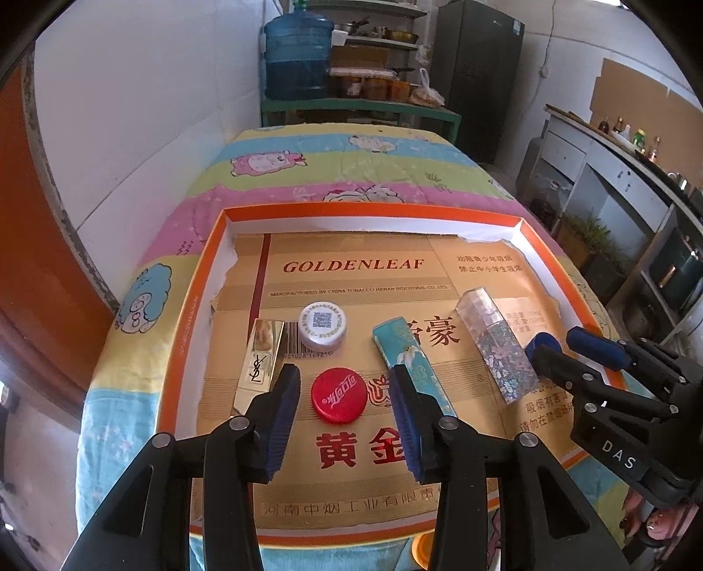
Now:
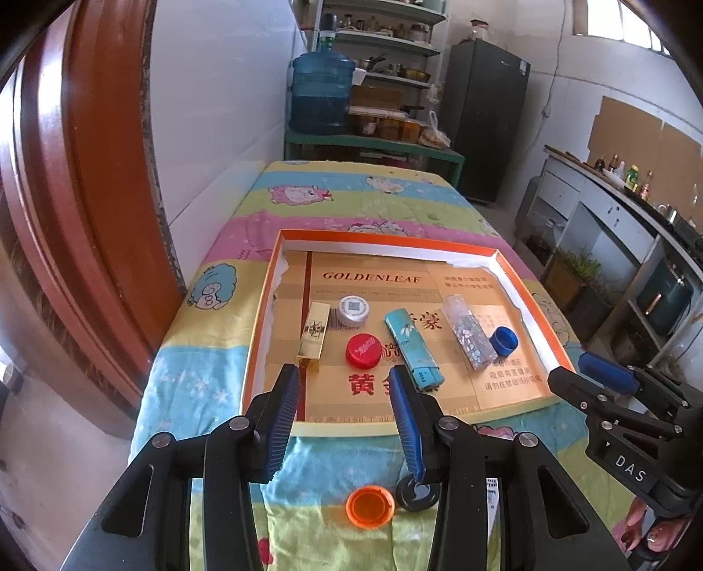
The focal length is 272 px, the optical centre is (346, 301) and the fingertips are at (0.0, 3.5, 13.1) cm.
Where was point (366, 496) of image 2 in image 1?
out of view
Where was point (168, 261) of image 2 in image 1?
[87, 274]
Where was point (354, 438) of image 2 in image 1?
[325, 539]
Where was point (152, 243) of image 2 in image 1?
[55, 260]
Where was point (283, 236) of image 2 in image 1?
[228, 217]
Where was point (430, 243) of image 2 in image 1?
[433, 211]
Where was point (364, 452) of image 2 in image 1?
[340, 554]
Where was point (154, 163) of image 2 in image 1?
[45, 157]
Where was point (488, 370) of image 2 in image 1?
[525, 401]
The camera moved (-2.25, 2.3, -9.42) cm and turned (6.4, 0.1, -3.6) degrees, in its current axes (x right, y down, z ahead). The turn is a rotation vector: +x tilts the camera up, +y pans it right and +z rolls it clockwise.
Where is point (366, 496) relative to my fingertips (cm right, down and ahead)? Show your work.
In image 1: out of view, so can't triangulate
Depth by eye ≈ 14.2 cm
Right of the camera ≈ 1.3 cm
Down from the camera ≈ 12.6 cm
From the fingertips = (right, down, depth) - fingertips = (1.3, 12.6, 14.2) - (0.0, 3.5, 13.1) = (1.3, 9.1, 1.1) cm
Between the fingers? no
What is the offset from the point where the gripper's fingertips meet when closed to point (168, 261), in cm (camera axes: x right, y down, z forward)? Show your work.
In image 1: (87, 274)
Lens distortion: too large to triangulate
Depth by eye ≈ 23.0 cm
Right of the camera ≈ -17.9 cm
Down from the camera ≈ -4.0 cm
From the fingertips = (right, down, depth) - fingertips = (-17.9, -4.0, 23.0) - (0.0, 3.5, 13.1) = (-17.9, -7.5, 9.9) cm
Between the fingers? no
